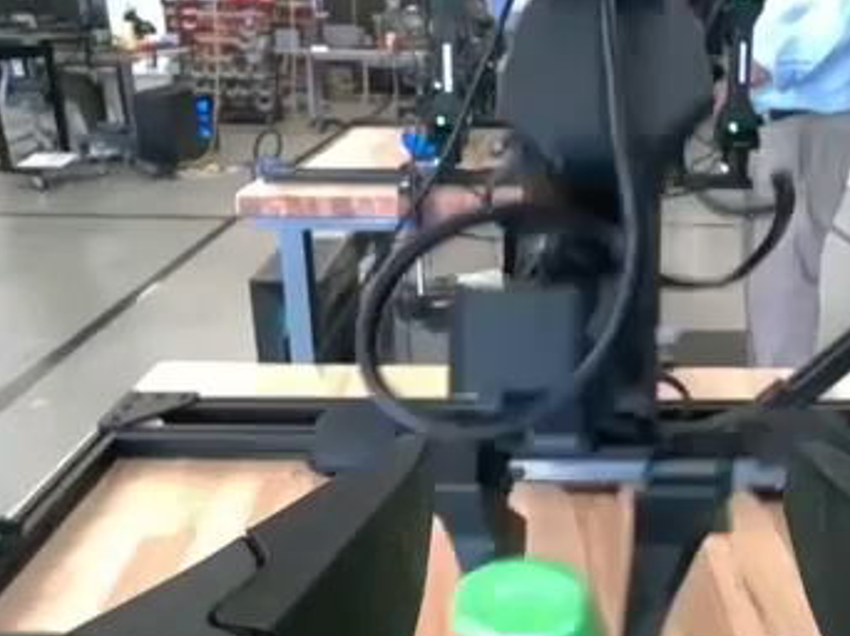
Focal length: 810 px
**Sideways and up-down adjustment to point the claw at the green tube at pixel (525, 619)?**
0.014 m to the left and 0.080 m down in the gripper frame.

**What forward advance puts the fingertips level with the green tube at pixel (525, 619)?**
About 0.074 m.

